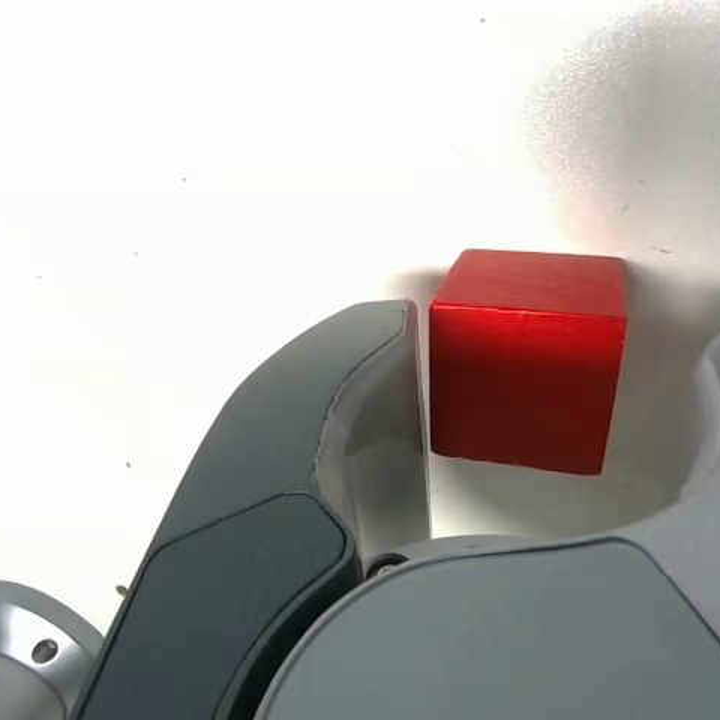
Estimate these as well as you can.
Say the depth of the red cube at pixel (527, 357).
Options: 194 millimeters | 121 millimeters | 75 millimeters | 47 millimeters
121 millimeters
how wide the red cube at pixel (527, 357) is?
Options: 40 millimeters | 79 millimeters | 156 millimeters
40 millimeters
